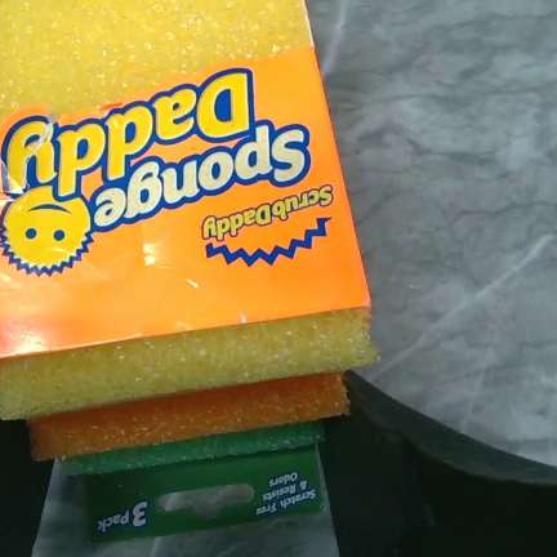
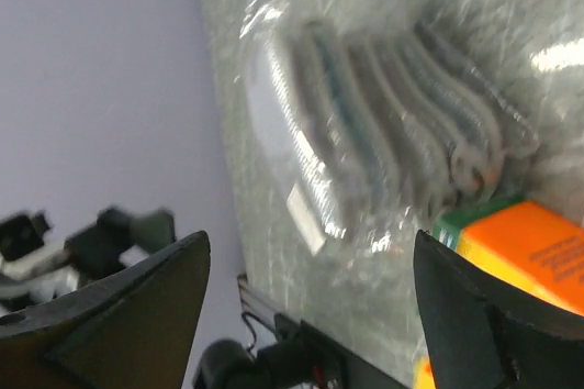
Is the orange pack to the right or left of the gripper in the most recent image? right
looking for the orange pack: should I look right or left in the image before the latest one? left
